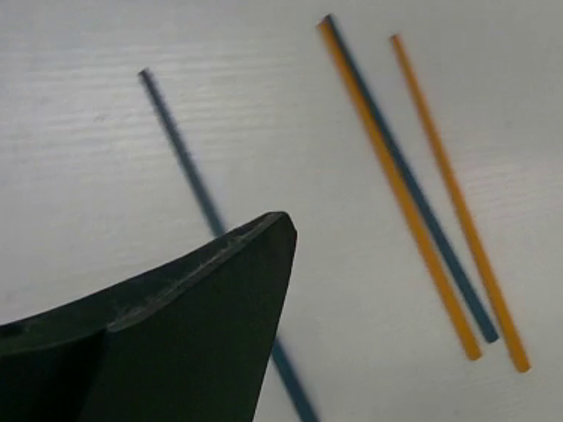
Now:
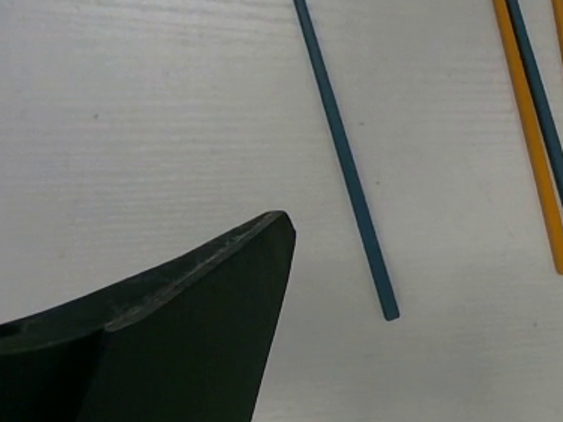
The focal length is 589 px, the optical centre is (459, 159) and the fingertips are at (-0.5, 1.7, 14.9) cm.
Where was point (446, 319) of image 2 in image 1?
out of view
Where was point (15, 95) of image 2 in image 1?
out of view
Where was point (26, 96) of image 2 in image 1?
out of view
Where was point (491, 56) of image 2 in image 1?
[370, 172]
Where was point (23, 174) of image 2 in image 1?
out of view
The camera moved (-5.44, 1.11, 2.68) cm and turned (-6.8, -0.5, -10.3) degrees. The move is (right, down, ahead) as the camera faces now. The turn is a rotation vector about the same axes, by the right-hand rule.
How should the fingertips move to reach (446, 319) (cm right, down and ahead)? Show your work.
Same point in image 1: out of view, so can't triangulate
Depth ≈ 26.7 cm
Right of the camera = (x − centre x) × depth / focal length = (446 − 459) × 26.7 / 589 = -0.6 cm
Down from the camera = (y − centre y) × depth / focal length = (319 − 159) × 26.7 / 589 = 7.3 cm
From the fingertips = (right, down, depth) − fingertips = (-0.6, 7.3, 26.7) − (-0.5, 1.7, 14.9) = (-0.1, 5.6, 11.8) cm
Would closing now pinch that exact spot? no
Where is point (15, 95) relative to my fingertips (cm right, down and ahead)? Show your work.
Same point in image 1: out of view, so can't triangulate
Depth ≈ 21.7 cm
Right of the camera ≈ -16.6 cm
Down from the camera ≈ -2.4 cm
From the fingertips = (right, down, depth) − fingertips = (-16.6, -2.4, 21.7) − (-0.5, 1.7, 14.9) = (-16.1, -4.1, 6.8) cm
Would closing now pinch that exact spot? no
